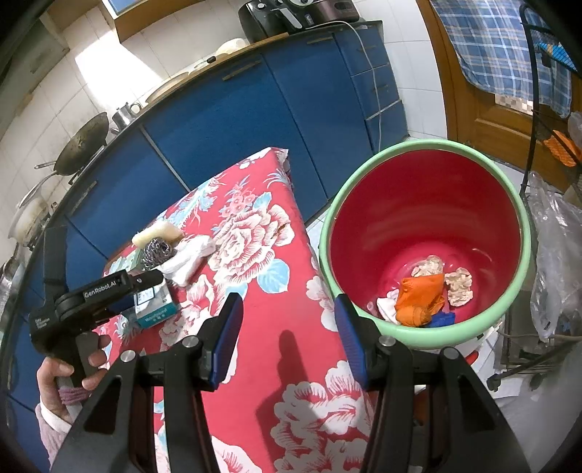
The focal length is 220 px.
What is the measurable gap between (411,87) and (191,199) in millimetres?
1289

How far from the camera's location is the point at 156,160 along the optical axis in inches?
22.42

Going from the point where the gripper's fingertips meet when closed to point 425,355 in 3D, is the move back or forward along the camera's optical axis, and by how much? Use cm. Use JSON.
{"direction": "back", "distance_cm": 6.0}

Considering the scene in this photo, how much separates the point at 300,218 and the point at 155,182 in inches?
22.87

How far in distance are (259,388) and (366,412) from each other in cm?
7.7

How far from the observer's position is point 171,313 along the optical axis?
0.218 meters

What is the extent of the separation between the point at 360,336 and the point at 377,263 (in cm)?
33.5

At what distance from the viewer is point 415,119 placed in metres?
1.058

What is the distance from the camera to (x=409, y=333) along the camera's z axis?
0.142m

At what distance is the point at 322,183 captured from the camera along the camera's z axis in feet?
3.212

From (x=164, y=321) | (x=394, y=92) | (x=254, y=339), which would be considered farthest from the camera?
(x=394, y=92)

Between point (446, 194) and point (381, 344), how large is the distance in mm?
301

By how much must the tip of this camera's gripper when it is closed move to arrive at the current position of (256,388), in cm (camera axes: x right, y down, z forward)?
(-2.5, 7.1, 0.8)

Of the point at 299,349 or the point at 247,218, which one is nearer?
the point at 299,349

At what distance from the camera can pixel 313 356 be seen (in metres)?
0.138

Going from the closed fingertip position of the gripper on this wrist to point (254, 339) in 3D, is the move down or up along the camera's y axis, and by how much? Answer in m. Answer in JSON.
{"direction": "down", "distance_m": 0.043}

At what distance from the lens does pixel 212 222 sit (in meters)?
0.319

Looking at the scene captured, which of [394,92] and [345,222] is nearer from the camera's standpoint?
[345,222]

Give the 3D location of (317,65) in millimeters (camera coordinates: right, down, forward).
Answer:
(112, -707, 689)

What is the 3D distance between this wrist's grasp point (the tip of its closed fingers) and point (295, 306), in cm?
4.4

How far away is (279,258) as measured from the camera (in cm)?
21.1

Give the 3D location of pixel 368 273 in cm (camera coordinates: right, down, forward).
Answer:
(13.8, 5.7, 37.3)

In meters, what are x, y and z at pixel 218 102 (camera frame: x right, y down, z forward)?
(-0.228, -0.445, 0.590)

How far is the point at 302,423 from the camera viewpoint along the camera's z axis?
108mm

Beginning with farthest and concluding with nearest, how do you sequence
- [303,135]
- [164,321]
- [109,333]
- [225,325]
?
[303,135] → [109,333] → [164,321] → [225,325]

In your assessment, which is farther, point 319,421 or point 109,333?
point 109,333

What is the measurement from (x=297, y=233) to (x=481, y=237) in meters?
0.288
